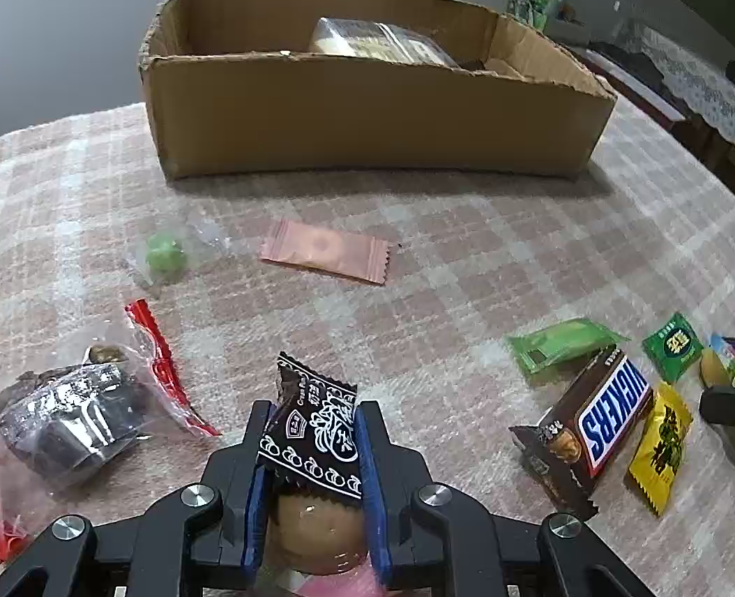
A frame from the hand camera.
estimated depth of the point at (240,588)	6.5 cm
distance from camera to the point at (158,237)	15.3 cm
the point at (664,362) farther than the point at (567,459) by	5.0 cm
the point at (314,220) distance to camera	18.4 cm
the point at (168,138) depth from viewpoint	16.7 cm
